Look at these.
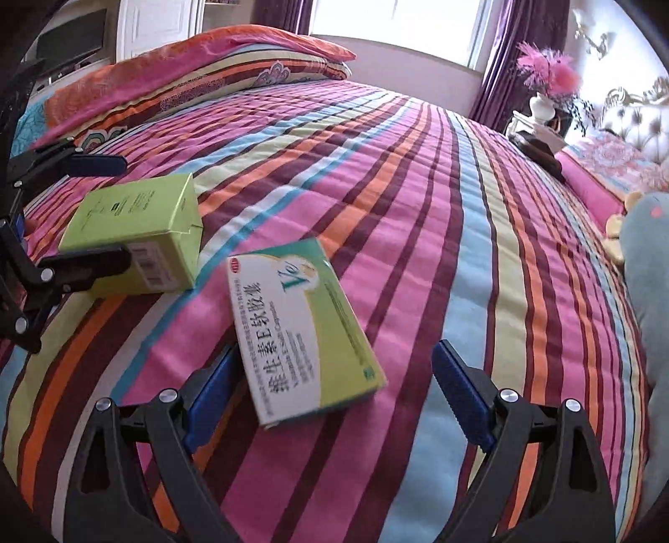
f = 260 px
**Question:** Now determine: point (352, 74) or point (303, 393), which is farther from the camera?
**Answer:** Point (352, 74)

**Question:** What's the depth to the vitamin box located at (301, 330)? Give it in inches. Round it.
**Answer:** 4 in

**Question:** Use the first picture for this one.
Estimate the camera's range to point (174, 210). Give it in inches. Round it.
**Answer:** 4 in

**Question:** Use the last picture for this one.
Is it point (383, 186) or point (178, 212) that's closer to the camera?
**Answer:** Point (178, 212)

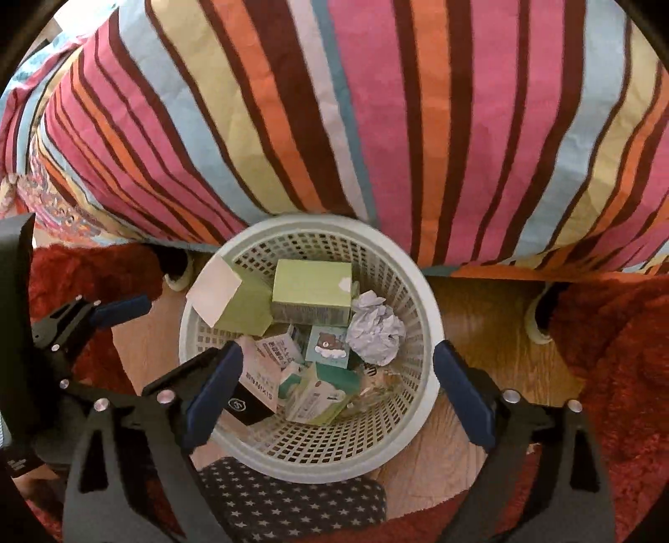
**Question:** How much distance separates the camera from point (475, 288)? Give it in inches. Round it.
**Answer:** 16 in

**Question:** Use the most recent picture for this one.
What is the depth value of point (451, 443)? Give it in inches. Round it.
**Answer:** 13 in

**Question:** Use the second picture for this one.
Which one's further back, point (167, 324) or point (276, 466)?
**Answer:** Point (167, 324)

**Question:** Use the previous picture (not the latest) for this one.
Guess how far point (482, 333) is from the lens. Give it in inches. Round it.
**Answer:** 6 in

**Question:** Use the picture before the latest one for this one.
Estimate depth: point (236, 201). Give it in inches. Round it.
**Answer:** 7 in

